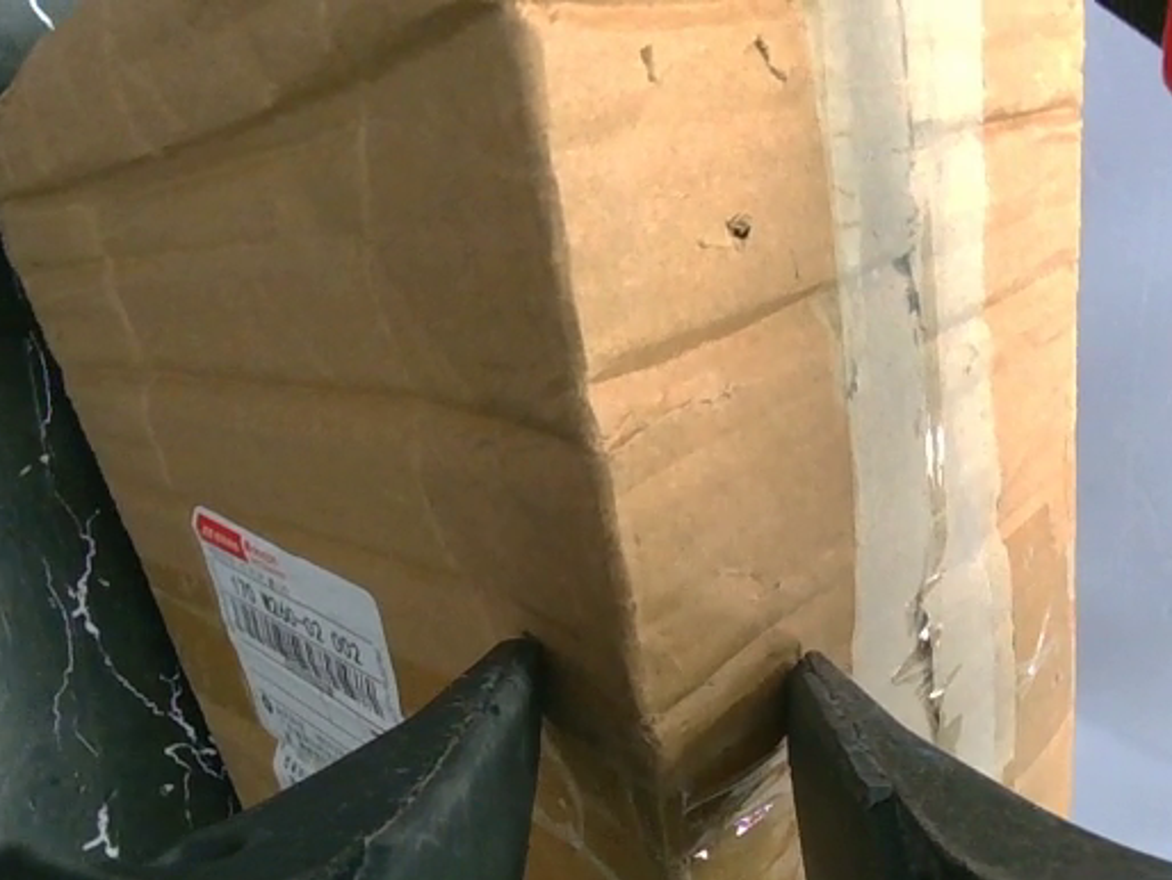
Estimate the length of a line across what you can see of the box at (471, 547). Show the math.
Real size ≈ 21.1 cm
Edges: (137, 547), (1070, 547)
Size in pixels = 1070 - 137 = 933 px
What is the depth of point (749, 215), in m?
0.117
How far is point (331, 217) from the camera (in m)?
0.126
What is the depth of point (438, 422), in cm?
12.7
